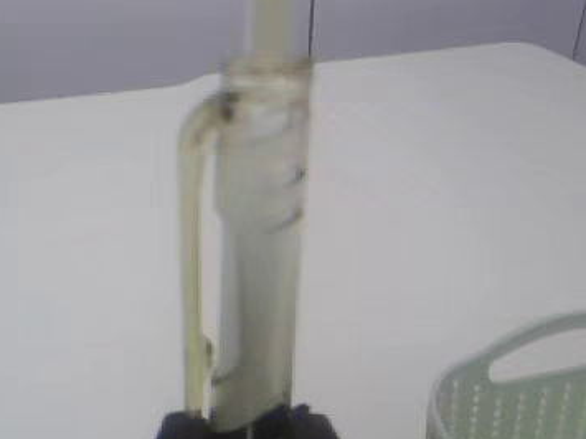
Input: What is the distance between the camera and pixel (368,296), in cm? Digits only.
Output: 48.3
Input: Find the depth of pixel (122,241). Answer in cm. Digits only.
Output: 52.5
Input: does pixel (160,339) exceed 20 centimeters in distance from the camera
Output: Yes
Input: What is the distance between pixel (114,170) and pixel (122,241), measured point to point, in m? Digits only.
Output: 0.111
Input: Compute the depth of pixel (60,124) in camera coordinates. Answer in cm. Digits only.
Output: 69.2
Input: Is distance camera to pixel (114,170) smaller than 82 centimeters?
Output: Yes
